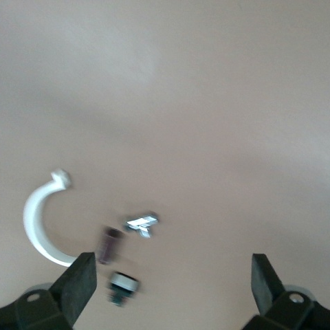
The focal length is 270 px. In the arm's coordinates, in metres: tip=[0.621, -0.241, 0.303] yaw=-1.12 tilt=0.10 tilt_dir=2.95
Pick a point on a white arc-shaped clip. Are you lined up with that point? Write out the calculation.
White arc-shaped clip: pixel (38, 223)
Going straight down, the gripper lands at: (195, 173)
Gap right in the image: about -0.298 m
Gap up in the image: about -0.093 m
Image right, in the arm's axes = (cos(yaw), sin(yaw)) = (cos(-1.12), sin(-1.12)) = (0.436, -0.900)
Image up, in the arm's axes = (-sin(yaw), cos(yaw)) = (0.900, 0.436)
Move = gap right * image right + gap up * image up = -0.298 * (0.436, -0.900) + (-0.093) * (0.900, 0.436) = (-0.214, 0.228) m
Goal = tip + move = (0.621, -0.241) + (-0.214, 0.228) = (0.407, -0.013) m
Length of the move = sqrt((-0.214)^2 + 0.228^2) = 0.313 m
Lined up (within 0.02 m)? 0.313 >= 0.02, so no
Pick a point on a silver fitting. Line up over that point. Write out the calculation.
Silver fitting: pixel (142, 223)
Going straight down, the gripper lands at: (195, 173)
Gap right in the image: about -0.096 m
Gap up in the image: about -0.087 m
Image right, in the arm's axes = (cos(yaw), sin(yaw)) = (cos(-1.12), sin(-1.12)) = (0.436, -0.900)
Image up, in the arm's axes = (-sin(yaw), cos(yaw)) = (0.900, 0.436)
Move = gap right * image right + gap up * image up = -0.096 * (0.436, -0.900) + (-0.087) * (0.900, 0.436) = (-0.120, 0.048) m
Goal = tip + move = (0.621, -0.241) + (-0.120, 0.048) = (0.501, -0.193) m
Length of the move = sqrt((-0.120)^2 + 0.048^2) = 0.129 m
Lined up to begin with (within 0.02 m)? 0.129 >= 0.02, so no
